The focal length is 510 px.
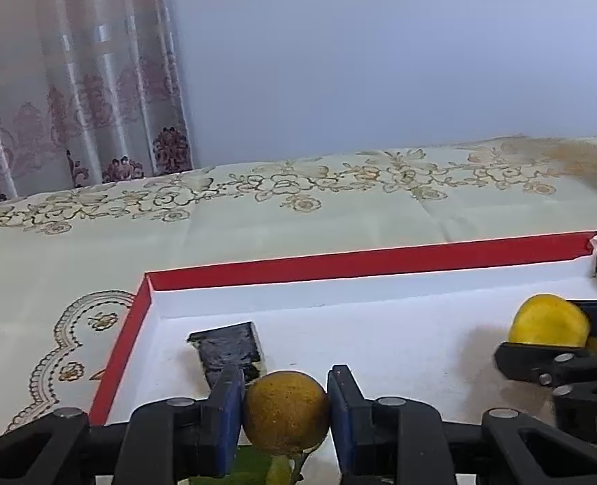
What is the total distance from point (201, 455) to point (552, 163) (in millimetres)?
543

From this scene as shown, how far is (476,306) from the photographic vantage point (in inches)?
12.23

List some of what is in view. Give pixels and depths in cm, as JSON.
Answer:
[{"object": "tray", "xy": [358, 266], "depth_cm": 32.1}, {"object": "small round brownish-yellow fruit", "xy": [286, 411], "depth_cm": 12.8}]

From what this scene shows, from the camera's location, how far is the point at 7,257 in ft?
1.38

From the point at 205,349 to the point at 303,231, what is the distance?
0.19m

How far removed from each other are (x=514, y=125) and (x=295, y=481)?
40.35 inches

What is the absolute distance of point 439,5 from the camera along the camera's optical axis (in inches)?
37.80

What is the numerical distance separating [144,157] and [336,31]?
539 mm

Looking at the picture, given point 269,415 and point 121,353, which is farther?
point 121,353

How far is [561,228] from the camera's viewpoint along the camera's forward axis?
0.40 meters

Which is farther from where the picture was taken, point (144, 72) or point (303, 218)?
point (144, 72)

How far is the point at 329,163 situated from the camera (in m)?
0.56

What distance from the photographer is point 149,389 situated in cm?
27.1

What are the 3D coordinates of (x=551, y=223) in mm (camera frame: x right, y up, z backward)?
(220, 17, -409)

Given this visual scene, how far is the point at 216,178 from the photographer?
53.9cm

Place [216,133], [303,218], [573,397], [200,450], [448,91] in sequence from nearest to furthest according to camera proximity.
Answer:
[200,450]
[573,397]
[303,218]
[448,91]
[216,133]

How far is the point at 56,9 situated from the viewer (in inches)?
35.47

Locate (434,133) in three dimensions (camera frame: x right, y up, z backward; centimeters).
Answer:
(30.5, 24.6, -110.9)
